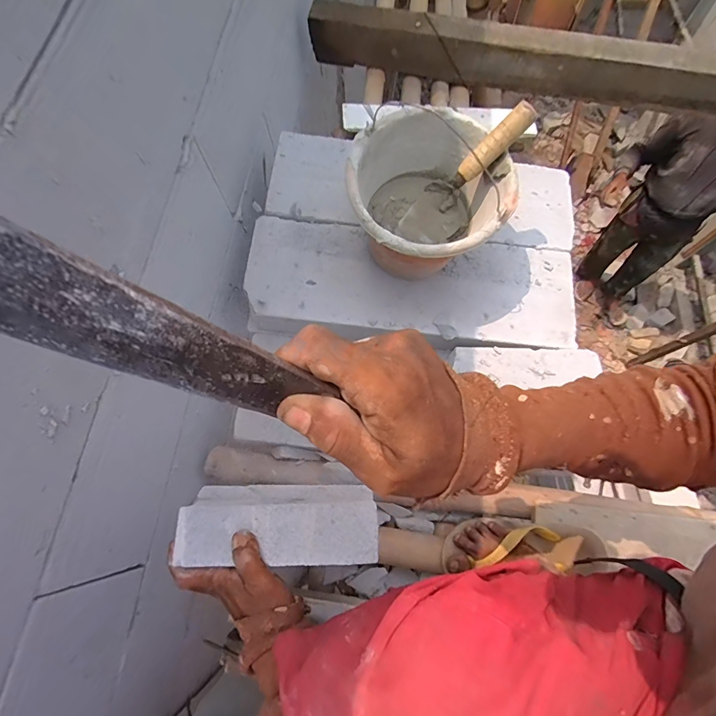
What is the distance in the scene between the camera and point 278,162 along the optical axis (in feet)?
2.491

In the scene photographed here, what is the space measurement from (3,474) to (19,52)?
1.136 feet

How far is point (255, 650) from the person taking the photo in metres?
0.335

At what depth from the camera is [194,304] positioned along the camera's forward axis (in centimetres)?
70.7

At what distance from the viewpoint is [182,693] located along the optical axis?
0.701 m

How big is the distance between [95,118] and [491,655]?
0.596 metres

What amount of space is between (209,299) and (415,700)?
65.6 cm

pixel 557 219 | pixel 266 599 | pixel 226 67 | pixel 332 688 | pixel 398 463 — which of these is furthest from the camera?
pixel 557 219

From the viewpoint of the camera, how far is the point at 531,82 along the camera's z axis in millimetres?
1011

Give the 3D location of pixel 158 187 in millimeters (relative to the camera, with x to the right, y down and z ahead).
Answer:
(-257, -220, 504)

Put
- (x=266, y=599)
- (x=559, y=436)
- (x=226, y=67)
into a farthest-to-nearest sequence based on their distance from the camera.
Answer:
1. (x=226, y=67)
2. (x=266, y=599)
3. (x=559, y=436)

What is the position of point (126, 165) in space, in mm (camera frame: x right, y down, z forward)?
(-263, -219, 444)

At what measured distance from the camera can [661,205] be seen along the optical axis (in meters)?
2.019

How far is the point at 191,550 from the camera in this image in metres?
0.372

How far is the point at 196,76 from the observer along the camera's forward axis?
570mm

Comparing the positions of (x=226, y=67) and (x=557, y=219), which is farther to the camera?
(x=557, y=219)

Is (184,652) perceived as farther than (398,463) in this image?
Yes

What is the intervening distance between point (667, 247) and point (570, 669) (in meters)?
2.714

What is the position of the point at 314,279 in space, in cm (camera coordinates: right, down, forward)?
(-7.8, -13.9, 69.1)

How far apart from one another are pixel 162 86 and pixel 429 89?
2.679 feet

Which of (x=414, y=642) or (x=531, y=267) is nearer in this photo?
(x=414, y=642)

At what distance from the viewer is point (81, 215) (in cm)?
38.4

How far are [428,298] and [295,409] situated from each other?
0.554 meters
